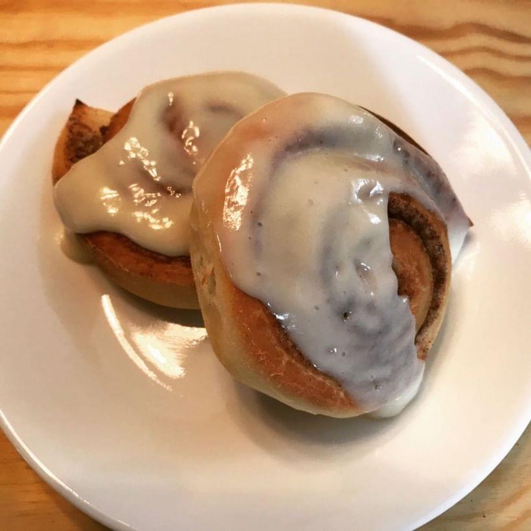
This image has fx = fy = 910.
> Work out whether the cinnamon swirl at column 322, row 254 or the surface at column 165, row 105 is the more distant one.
The surface at column 165, row 105.
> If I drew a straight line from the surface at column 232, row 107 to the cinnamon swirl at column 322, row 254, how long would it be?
Approx. 8.0 centimetres.
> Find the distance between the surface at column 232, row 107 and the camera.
Approx. 32.4 centimetres.
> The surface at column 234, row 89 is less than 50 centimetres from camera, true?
Yes.
